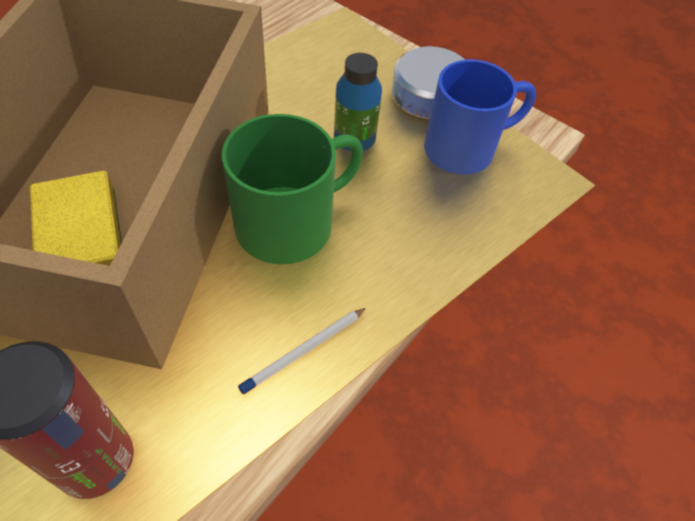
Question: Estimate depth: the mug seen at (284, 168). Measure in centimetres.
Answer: 53.1 cm

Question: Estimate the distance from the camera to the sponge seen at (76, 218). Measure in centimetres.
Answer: 48.6 cm

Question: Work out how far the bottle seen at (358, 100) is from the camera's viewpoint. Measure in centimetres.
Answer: 53.7 cm

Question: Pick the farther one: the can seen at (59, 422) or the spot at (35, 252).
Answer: The spot at (35, 252)

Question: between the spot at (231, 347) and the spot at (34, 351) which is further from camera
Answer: The spot at (231, 347)

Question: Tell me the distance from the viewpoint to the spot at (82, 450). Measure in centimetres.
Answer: 33.1 cm

